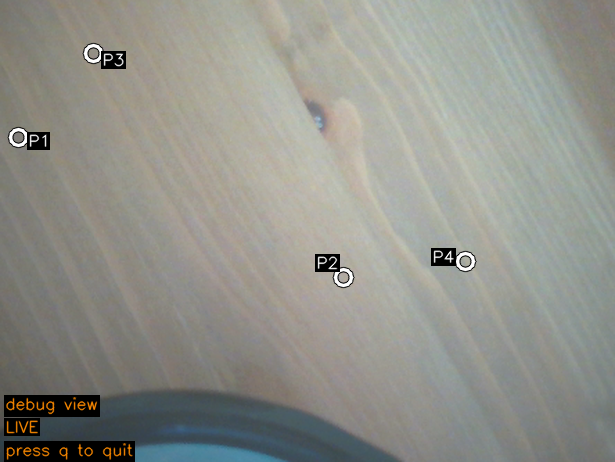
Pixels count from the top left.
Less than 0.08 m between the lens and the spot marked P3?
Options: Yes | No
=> No
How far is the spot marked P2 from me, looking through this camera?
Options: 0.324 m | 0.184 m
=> 0.184 m
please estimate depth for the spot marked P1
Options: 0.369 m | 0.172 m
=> 0.172 m
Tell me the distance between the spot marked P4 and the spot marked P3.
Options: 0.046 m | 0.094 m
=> 0.094 m
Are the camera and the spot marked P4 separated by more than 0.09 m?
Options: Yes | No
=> Yes
